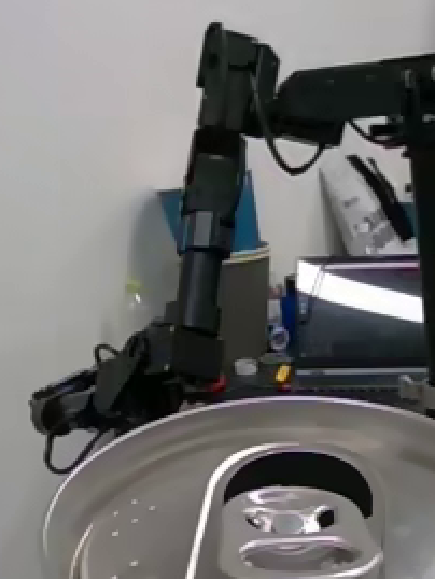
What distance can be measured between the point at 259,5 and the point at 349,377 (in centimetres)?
95.4

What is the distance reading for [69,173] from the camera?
5.350 ft

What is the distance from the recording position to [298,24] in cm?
220.6

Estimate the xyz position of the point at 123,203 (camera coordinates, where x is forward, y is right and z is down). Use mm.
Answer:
(1740, -183, -166)

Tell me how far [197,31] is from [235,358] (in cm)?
70.5

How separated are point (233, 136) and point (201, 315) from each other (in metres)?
0.135

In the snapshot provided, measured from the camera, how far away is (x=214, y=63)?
0.649 meters

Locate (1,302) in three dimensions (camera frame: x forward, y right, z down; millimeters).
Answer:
(1513, -372, 27)

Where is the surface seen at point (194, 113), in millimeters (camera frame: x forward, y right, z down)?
(1899, -45, -375)

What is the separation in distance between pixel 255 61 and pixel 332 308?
1101 mm

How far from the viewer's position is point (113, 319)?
1730 mm

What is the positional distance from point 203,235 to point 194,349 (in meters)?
0.082

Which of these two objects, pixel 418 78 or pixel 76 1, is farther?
pixel 76 1

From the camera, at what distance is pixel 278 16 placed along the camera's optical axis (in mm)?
2135

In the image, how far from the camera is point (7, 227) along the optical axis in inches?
59.93

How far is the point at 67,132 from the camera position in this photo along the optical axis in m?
1.623

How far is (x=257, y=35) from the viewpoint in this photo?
2.066 meters

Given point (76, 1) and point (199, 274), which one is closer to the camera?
point (199, 274)

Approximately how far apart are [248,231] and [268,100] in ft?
3.758

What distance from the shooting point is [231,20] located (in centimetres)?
198.8
